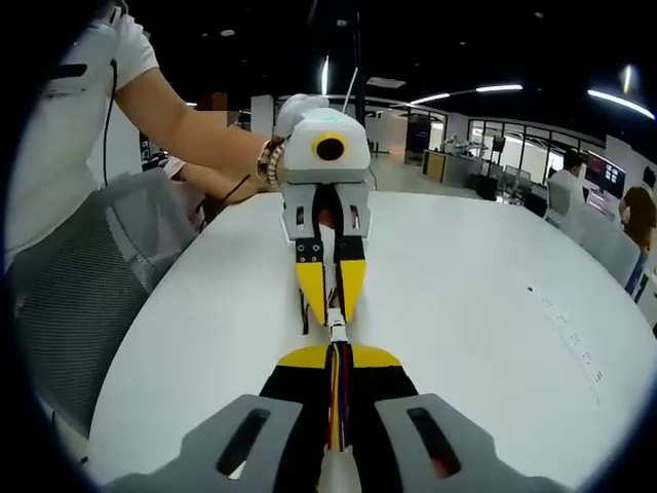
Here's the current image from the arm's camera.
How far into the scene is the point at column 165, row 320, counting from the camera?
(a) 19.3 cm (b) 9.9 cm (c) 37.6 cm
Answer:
(a) 19.3 cm
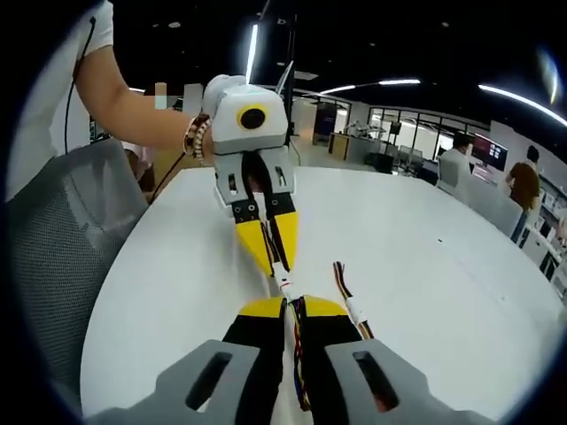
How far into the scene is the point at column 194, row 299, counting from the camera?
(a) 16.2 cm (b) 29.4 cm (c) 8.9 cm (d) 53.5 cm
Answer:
(a) 16.2 cm
